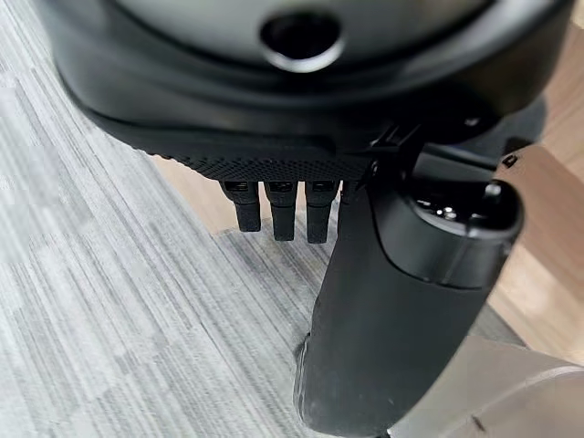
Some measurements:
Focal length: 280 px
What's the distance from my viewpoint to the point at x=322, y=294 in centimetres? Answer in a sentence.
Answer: The camera sees the point at x=322, y=294 at a depth of 8.8 centimeters.
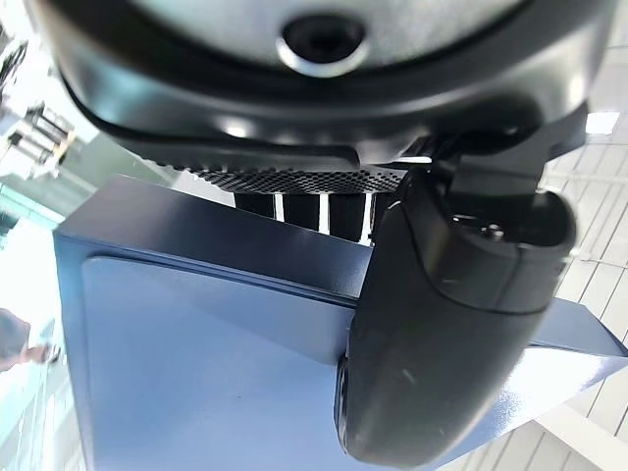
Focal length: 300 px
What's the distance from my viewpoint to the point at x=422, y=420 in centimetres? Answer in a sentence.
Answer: The camera sees the point at x=422, y=420 at a depth of 8.2 centimeters.
